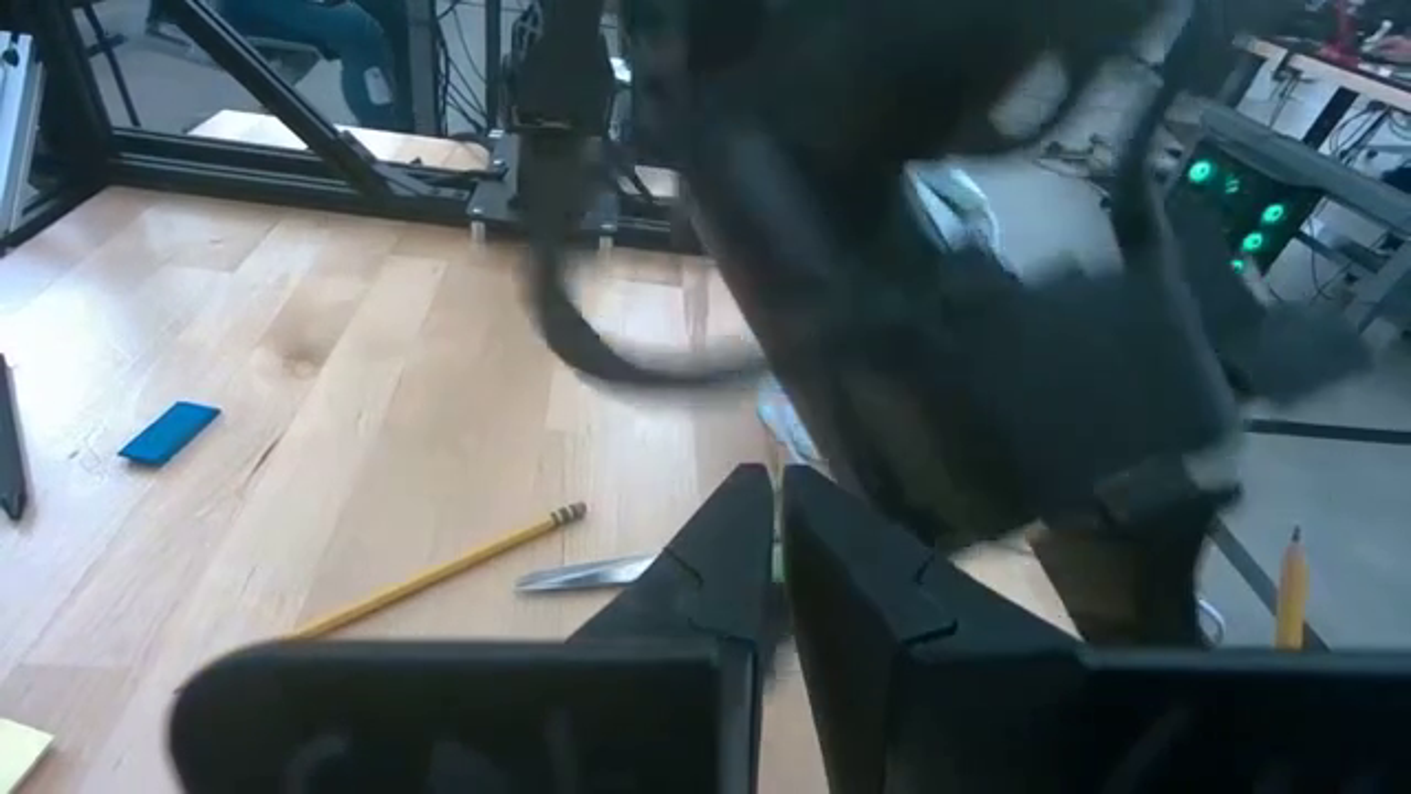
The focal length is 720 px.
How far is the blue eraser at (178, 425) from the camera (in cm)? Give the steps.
True size ≈ 4.3 cm
Opposite edges: (136, 462), (202, 406)
Size in the image = √((202 − 136)² + (462 − 406)²) = 87 px
Distance from the camera = focal length × true size / size in the image = 720 × 4.3 / 87 = 35.6 cm
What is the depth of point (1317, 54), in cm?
275.1
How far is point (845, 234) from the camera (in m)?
0.157
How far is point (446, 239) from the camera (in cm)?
59.2
